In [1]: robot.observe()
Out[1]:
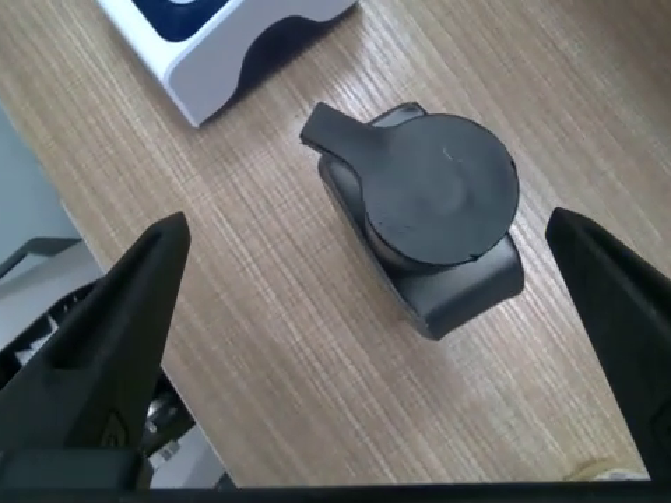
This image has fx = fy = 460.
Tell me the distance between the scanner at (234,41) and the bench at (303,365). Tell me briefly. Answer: ~146 millimeters
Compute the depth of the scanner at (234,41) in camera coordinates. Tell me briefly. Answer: 189 millimeters, roughly.
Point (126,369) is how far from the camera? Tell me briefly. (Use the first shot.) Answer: 82 millimeters or so.
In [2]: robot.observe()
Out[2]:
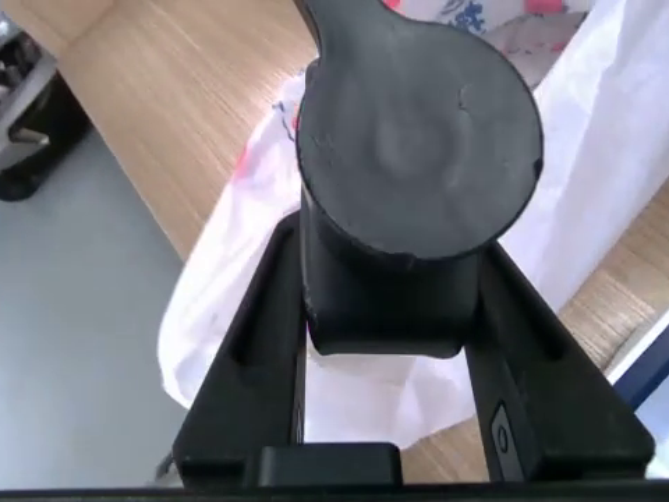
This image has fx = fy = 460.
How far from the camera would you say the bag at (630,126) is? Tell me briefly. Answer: Around 191 millimeters.
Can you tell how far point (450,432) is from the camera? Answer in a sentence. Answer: It's 238 millimeters away.
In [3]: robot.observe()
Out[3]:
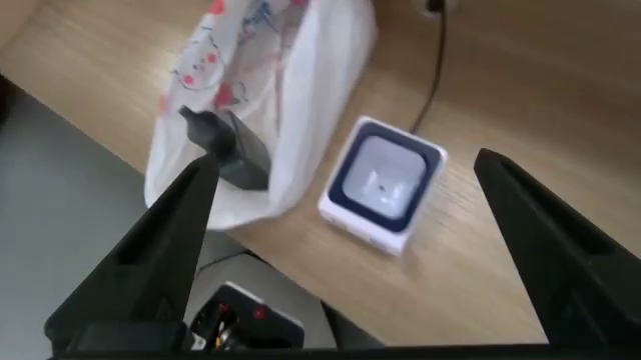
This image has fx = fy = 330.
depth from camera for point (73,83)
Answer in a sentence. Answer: The depth is 490 millimeters.
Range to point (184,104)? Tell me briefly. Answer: About 357 millimeters.
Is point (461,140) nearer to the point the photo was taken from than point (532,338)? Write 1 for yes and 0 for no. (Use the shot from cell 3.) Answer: 0
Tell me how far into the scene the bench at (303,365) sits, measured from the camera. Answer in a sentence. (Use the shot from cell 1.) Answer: Its depth is about 216 millimeters.
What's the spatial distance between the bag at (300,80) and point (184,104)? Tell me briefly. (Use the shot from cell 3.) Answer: Estimated: 133 millimeters.
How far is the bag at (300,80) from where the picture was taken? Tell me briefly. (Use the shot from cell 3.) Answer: About 325 millimeters.
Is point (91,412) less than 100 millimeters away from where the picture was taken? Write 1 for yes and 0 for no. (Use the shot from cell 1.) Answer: 1
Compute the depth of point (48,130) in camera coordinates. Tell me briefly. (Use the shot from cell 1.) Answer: Somewhere near 238 millimeters.
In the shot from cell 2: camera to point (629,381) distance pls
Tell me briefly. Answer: 167 millimeters or so.
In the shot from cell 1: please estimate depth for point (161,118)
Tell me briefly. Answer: Approximately 233 millimeters.
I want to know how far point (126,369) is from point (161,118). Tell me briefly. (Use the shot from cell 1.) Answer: About 183 millimeters, straight-line.
